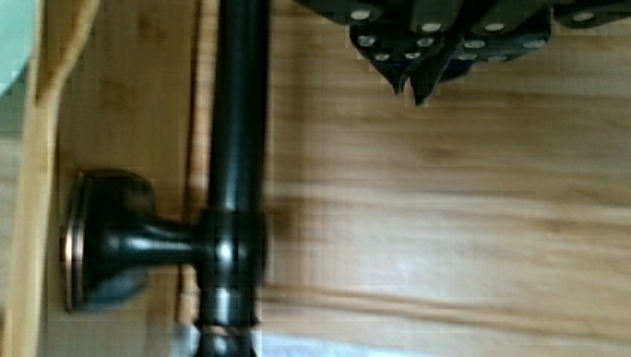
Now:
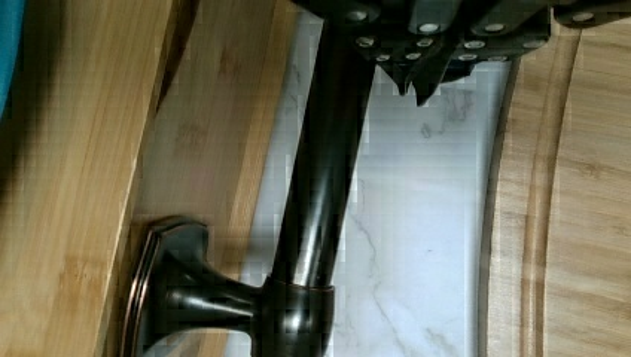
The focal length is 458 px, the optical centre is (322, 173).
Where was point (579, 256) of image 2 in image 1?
hidden
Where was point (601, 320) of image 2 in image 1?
hidden
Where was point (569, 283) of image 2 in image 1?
hidden
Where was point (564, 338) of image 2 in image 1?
hidden
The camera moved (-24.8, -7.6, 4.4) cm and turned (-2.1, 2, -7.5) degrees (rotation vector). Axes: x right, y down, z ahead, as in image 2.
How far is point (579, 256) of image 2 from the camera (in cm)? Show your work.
Match in image 1: hidden, so can't triangulate
Depth by eye ≈ 21.7 cm
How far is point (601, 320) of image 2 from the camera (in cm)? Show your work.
Match in image 1: hidden, so can't triangulate
Depth by eye ≈ 21.4 cm
